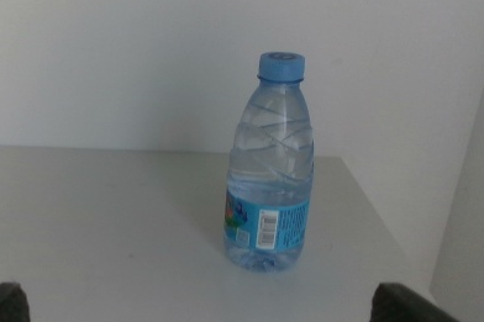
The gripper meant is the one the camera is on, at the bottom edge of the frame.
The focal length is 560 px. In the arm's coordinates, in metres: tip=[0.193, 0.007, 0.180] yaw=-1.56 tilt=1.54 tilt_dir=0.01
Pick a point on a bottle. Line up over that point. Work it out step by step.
Bottle: pixel (269, 170)
Going straight down, the gripper lands: below the image
Offset right in the image ~ 0.066 m
Offset up in the image ~ 0.283 m
Image right, in the arm's axes = (cos(yaw), sin(yaw)) = (cos(-1.56), sin(-1.56)) = (0.011, -1.000)
Image up, in the arm's axes = (-sin(yaw), cos(yaw)) = (1.000, 0.011)
Move = offset right * image right + offset up * image up = 0.066 * (0.011, -1.000) + 0.283 * (1.000, 0.011) = (0.284, -0.063) m
Target = tip + move = (0.193, 0.007) + (0.284, -0.063) = (0.477, -0.056) m
Length of the move = sqrt(0.284**2 + (-0.063)**2) = 0.291 m
Lined up to begin with (within 0.02 m)? 0.291 >= 0.02, so no
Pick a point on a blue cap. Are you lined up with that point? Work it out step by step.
Blue cap: pixel (280, 66)
Going straight down, the gripper lands: below the image
Offset right in the image ~ 0.065 m
Offset up in the image ~ 0.287 m
Image right, in the arm's axes = (cos(yaw), sin(yaw)) = (cos(-1.56), sin(-1.56)) = (0.011, -1.000)
Image up, in the arm's axes = (-sin(yaw), cos(yaw)) = (1.000, 0.011)
Move = offset right * image right + offset up * image up = 0.065 * (0.011, -1.000) + 0.287 * (1.000, 0.011) = (0.288, -0.062) m
Target = tip + move = (0.193, 0.007) + (0.288, -0.062) = (0.481, -0.055) m
Length of the move = sqrt(0.288**2 + (-0.062)**2) = 0.295 m
Lined up (within 0.02 m)? 0.295 >= 0.02, so no
